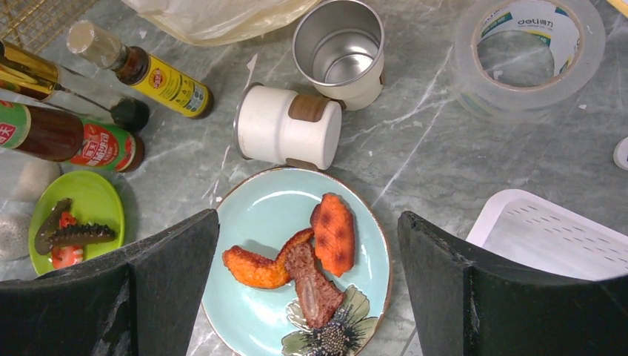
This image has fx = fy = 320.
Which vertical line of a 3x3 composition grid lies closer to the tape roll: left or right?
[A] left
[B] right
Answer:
B
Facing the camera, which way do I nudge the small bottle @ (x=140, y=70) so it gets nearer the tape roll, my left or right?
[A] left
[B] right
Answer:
A
